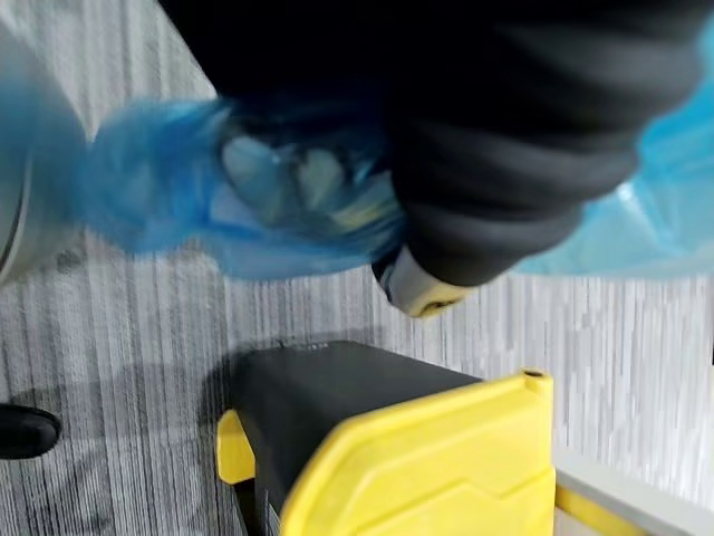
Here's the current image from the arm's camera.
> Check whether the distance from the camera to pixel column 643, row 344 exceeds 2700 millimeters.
No.
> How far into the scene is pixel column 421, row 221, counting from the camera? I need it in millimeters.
69 millimeters.
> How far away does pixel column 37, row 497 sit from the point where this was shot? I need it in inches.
18.4 inches.
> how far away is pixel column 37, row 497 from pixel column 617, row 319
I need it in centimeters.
169.9 centimeters.
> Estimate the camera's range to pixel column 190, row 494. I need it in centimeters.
55.8 centimeters.
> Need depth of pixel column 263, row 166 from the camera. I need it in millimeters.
90 millimeters.
